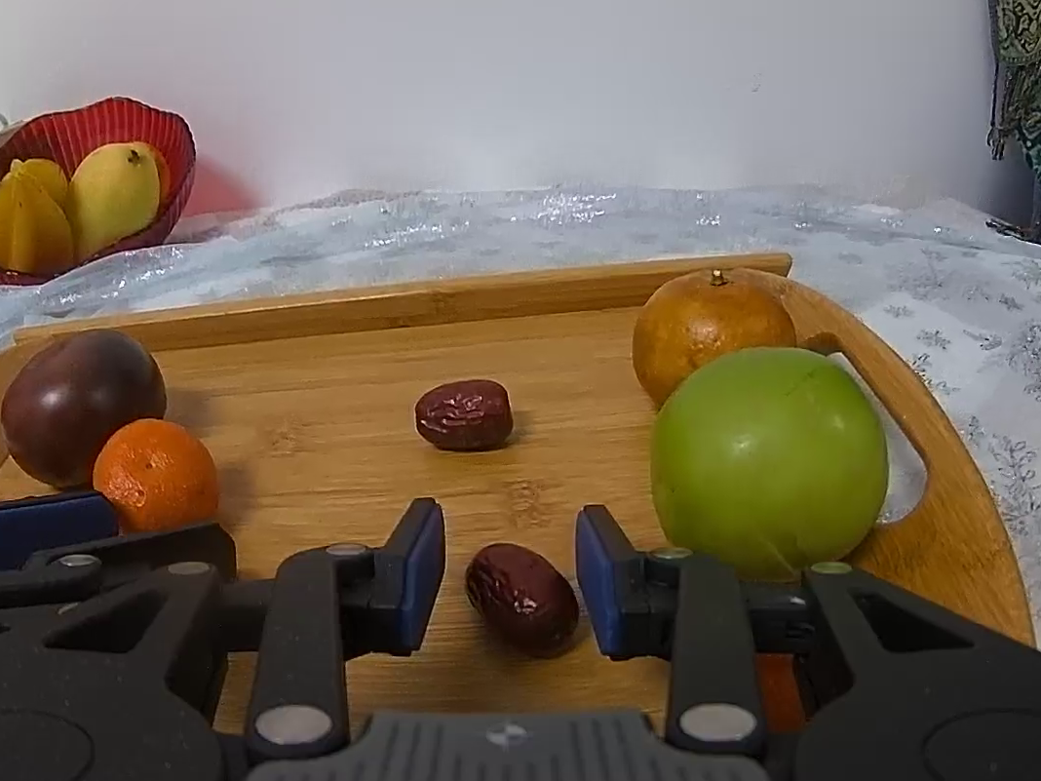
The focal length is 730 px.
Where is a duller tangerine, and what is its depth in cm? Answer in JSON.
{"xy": [713, 330], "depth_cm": 21.5}
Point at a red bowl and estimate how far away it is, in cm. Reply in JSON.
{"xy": [166, 130], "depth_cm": 54.8}
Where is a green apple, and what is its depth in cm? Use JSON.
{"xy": [768, 461], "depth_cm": 14.8}
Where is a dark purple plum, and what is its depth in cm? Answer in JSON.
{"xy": [78, 406], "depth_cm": 21.3}
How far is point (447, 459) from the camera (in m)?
0.23
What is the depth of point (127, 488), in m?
0.19
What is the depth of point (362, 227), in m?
0.47
